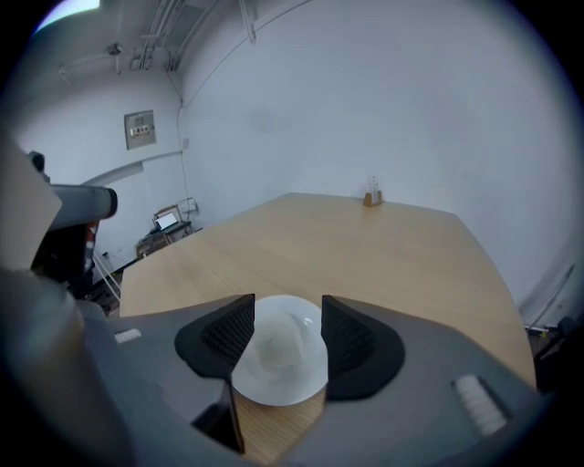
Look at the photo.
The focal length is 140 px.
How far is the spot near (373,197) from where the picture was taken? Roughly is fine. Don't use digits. Fifty-six centimetres
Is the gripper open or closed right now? open
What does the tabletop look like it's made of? light-coloured wood
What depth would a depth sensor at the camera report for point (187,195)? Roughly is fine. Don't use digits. One hundred seventy-nine centimetres
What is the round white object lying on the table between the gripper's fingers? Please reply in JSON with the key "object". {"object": "plate"}
